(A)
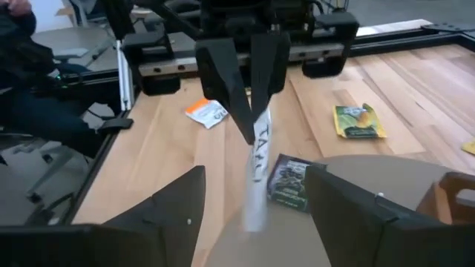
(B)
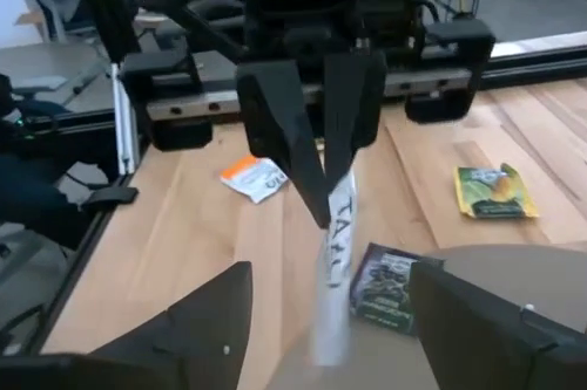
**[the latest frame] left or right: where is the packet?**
right

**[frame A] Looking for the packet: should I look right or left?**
right

